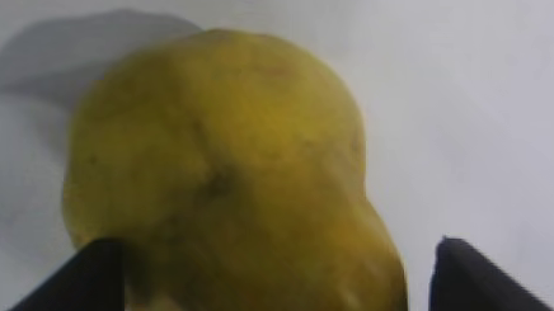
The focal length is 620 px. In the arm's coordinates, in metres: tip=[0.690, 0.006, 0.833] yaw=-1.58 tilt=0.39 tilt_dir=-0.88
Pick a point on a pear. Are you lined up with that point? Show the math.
Pear: pixel (235, 211)
Spot straight below the gripper: (279, 284)
Error right in the picture: about -0.012 m
Error up in the picture: about 0.019 m
Picture right, in the arm's axes = (cos(yaw), sin(yaw)) = (cos(-1.58), sin(-1.58)) = (-0.009, -1.000)
Picture up, in the arm's axes = (-sin(yaw), cos(yaw)) = (1.000, -0.009)
Move = error right * picture right + error up * picture up = -0.012 * (-0.009, -1.000) + 0.019 * (1.000, -0.009) = (0.019, 0.012) m
Target = tip + move = (0.690, 0.006) + (0.019, 0.012) = (0.709, 0.018) m
Distance to move = sqrt(0.019^2 + 0.012^2) = 0.022 m
Lined up (within 0.02 m)? 0.022 >= 0.02, so no
